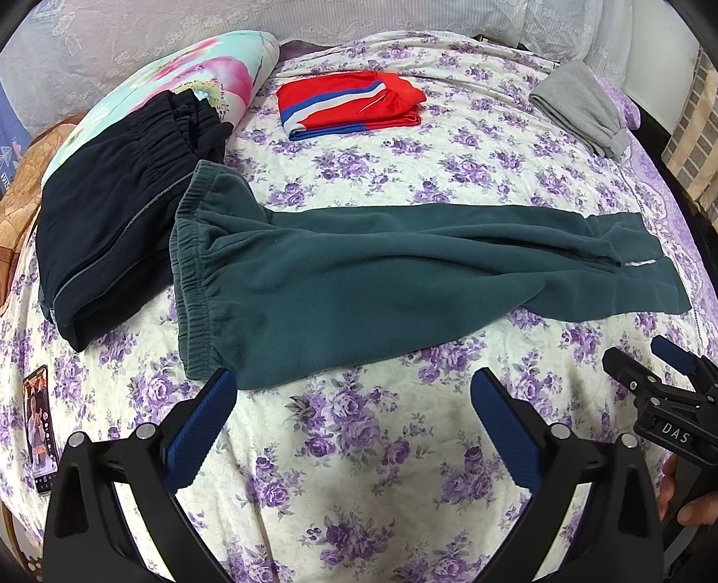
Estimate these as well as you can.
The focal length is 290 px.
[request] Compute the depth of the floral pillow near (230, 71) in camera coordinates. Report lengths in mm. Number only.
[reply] 311
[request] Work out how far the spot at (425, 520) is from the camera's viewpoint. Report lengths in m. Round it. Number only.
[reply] 0.15
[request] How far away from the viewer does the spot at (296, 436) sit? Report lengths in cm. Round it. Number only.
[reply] 18
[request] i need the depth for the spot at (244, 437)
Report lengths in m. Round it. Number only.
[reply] 0.18
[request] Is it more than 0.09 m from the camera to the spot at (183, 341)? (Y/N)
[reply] Y.
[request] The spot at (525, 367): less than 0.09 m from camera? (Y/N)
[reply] N.
